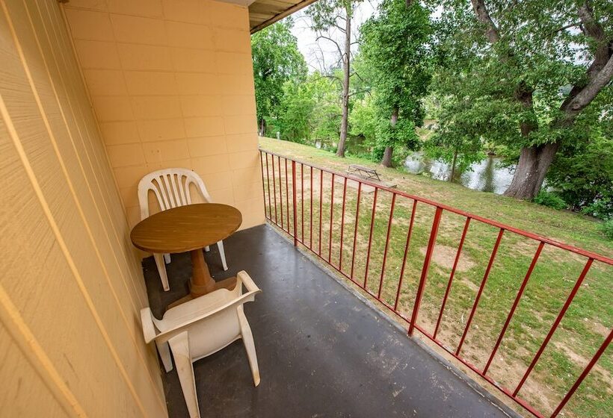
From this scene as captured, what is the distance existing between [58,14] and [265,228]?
8.69 ft

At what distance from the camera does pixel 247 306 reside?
6.98ft

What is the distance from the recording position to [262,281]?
2438 mm

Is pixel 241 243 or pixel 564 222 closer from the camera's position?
pixel 241 243

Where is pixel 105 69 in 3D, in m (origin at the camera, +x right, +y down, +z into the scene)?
(-1.76, -1.22, 2.12)

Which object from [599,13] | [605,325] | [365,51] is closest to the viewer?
[605,325]

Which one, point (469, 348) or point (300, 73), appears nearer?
point (469, 348)

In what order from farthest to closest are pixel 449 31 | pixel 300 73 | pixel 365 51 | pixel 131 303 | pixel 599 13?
pixel 300 73
pixel 365 51
pixel 449 31
pixel 599 13
pixel 131 303

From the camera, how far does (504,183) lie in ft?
46.3

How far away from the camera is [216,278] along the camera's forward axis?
2479 mm

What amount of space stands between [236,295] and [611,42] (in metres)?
9.44

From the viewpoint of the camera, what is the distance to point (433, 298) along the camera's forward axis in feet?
9.45

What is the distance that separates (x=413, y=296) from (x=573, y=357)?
1.45m

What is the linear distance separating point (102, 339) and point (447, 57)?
1014cm

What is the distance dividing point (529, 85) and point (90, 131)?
8400 mm

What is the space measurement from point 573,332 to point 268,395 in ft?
10.9

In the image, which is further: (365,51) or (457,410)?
(365,51)

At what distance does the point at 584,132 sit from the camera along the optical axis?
6.26 metres

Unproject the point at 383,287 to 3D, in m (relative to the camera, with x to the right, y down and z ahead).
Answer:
(0.92, 0.95, 2.92)

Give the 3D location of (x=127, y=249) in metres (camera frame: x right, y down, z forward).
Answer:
(-1.38, 0.31, 1.87)

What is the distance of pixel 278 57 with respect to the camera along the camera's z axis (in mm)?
13211

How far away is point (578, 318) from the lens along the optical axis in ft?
9.29

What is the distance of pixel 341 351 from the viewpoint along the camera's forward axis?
175 cm
